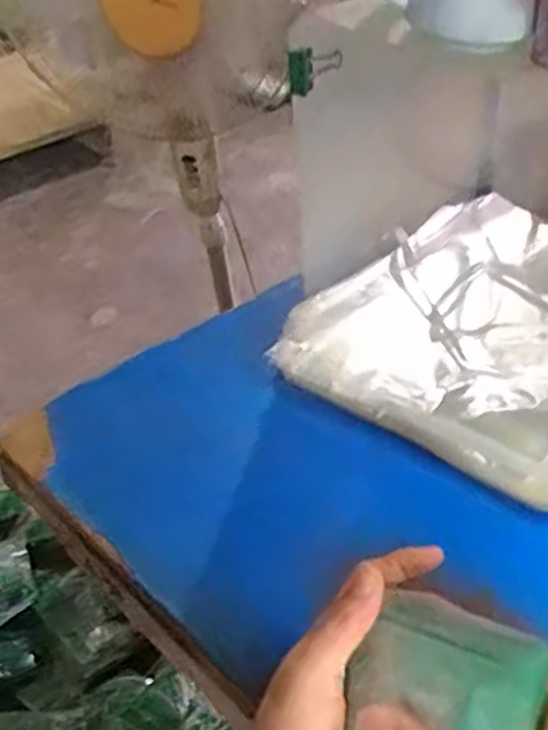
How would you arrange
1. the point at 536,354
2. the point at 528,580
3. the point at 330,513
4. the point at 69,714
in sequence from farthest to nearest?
the point at 69,714 > the point at 536,354 > the point at 330,513 > the point at 528,580

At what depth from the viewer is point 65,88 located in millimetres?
2333

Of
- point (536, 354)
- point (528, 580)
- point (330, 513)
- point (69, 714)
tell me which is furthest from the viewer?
point (69, 714)

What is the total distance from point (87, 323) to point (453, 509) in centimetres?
163.2

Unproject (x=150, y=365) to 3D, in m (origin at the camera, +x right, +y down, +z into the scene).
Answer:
(-0.110, 0.006, 0.738)

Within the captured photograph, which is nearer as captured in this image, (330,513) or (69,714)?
(330,513)

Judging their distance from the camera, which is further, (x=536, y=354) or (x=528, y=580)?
(x=536, y=354)

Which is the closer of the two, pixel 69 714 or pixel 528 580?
pixel 528 580

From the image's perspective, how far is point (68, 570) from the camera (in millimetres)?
1375

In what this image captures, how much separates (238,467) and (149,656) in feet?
2.267

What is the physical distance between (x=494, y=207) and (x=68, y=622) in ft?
3.052

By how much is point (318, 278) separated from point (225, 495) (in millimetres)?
282

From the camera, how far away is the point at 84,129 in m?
2.428

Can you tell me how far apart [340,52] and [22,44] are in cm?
182.5

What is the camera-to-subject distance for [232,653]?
0.550 meters

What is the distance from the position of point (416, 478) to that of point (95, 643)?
825mm

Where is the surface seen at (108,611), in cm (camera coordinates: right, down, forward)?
(-26.5, 40.8, 124.6)

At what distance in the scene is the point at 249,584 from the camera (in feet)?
1.862

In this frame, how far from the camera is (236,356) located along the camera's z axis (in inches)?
28.56

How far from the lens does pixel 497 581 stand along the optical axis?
521 millimetres

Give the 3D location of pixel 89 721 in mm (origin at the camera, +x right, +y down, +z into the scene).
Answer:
(-285, 560, 1170)

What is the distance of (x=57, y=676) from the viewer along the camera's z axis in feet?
4.019

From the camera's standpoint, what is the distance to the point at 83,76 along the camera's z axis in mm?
2312
